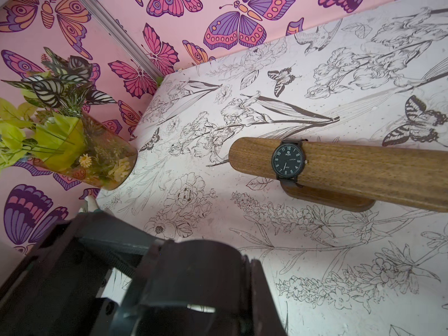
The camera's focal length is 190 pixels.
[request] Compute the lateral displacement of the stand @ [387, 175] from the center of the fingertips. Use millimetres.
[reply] right 134
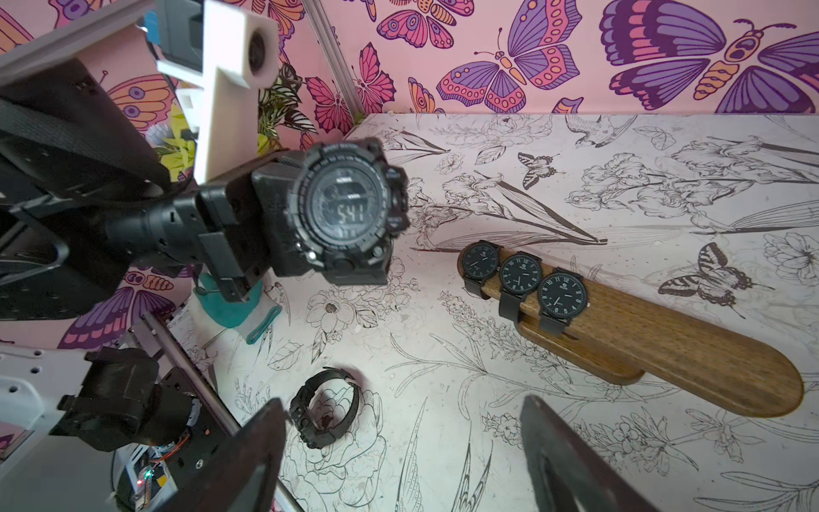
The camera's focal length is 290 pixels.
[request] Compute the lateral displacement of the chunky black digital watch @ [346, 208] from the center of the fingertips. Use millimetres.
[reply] left 23
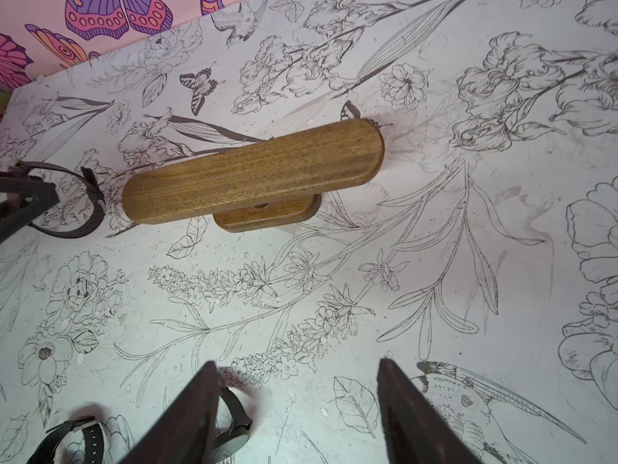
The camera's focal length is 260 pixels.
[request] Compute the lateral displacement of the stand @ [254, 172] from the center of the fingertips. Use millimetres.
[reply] left 39
